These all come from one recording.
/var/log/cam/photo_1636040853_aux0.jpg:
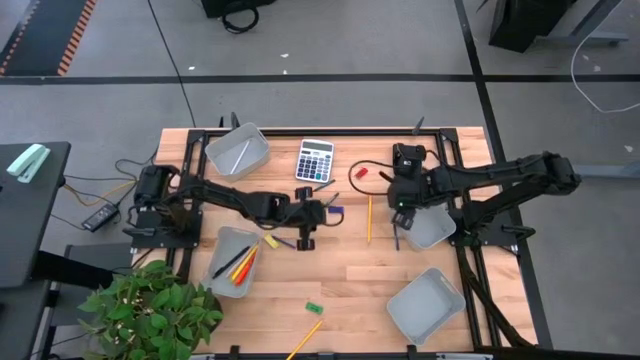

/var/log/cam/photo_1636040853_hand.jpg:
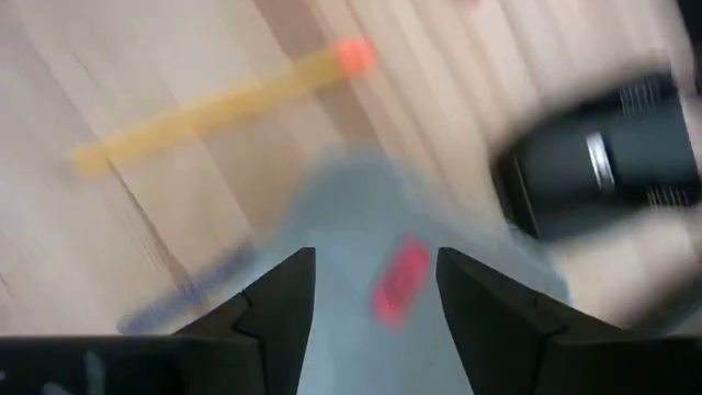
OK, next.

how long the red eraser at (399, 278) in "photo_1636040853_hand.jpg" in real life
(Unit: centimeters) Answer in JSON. {"estimate_cm": 5.7}
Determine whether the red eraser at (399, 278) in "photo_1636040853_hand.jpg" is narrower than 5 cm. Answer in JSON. {"estimate": true}
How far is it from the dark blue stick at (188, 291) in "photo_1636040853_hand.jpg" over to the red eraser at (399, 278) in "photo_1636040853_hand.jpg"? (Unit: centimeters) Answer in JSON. {"estimate_cm": 12.8}
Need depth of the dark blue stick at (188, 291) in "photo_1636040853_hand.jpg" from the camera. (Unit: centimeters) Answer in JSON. {"estimate_cm": 20.5}
